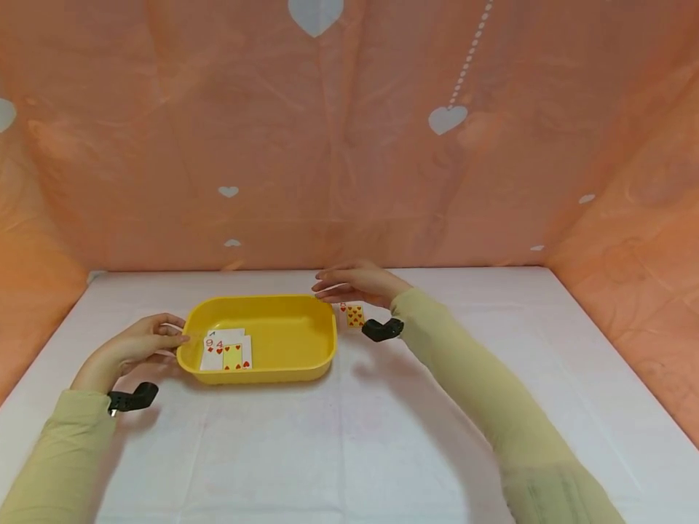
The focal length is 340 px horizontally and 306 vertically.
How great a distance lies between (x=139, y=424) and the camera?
0.477 meters

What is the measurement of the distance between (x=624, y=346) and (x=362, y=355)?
466mm

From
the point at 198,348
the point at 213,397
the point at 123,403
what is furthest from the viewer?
the point at 198,348

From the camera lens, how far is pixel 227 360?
0.567 metres

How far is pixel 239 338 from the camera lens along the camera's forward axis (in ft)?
1.963

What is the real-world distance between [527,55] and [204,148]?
44.0 centimetres

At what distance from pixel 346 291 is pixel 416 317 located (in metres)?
0.146

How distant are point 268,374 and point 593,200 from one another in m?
0.664

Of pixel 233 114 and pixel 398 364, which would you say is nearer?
pixel 233 114

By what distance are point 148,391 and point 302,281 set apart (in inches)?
16.47

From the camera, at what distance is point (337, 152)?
0.511 metres

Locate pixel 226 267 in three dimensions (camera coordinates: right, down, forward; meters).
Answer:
(-0.267, 0.014, 0.732)

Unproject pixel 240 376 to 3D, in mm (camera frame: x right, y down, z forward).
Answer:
(-174, 203, 538)

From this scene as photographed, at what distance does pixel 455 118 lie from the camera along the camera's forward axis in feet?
1.692

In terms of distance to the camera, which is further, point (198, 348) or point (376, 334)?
point (198, 348)

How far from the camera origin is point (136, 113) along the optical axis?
0.429 metres

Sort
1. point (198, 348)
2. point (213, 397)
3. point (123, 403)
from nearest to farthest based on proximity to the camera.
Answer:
point (123, 403) → point (213, 397) → point (198, 348)

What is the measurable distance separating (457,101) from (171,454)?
67.0 centimetres

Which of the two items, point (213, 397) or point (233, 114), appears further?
point (213, 397)

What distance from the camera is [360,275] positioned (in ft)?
1.670

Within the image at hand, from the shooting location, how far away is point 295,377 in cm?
54.7

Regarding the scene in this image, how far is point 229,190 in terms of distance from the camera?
0.547 meters

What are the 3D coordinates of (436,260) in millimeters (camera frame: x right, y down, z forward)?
(192, -3, 776)
